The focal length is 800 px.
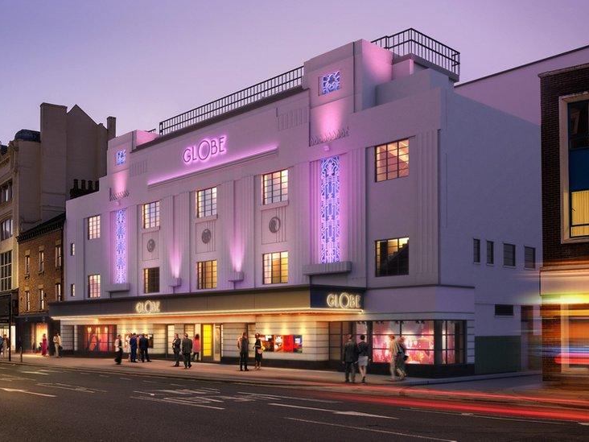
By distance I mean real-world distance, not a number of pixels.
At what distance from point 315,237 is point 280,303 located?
3.91 meters

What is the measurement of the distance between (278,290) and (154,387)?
10.0 meters

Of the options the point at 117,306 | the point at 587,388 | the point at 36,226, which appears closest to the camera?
the point at 587,388

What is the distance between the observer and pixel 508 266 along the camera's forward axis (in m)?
38.1

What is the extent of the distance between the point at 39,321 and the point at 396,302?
38.4 metres

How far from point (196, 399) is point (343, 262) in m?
15.2

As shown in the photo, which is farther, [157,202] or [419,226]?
[157,202]

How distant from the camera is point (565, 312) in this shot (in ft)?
91.3

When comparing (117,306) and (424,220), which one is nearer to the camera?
(424,220)

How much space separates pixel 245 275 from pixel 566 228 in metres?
19.0

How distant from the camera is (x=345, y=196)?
1454 inches

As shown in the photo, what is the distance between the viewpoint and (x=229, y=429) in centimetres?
1575

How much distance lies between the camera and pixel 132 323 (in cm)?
5181

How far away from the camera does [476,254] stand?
3570cm

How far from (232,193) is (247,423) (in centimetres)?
2743

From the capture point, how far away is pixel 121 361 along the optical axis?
4722 centimetres

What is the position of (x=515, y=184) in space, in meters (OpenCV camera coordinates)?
(10.65, -1.75, 38.44)

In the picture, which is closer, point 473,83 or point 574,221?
point 574,221

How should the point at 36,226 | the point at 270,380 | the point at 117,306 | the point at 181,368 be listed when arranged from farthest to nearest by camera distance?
the point at 36,226 > the point at 117,306 > the point at 181,368 > the point at 270,380

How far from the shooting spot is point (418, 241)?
33956 mm

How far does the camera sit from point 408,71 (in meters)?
38.1

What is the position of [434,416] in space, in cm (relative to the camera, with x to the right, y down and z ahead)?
(322, 449, 1830)

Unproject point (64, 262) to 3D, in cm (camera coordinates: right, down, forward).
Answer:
(-1731, 309, 5978)
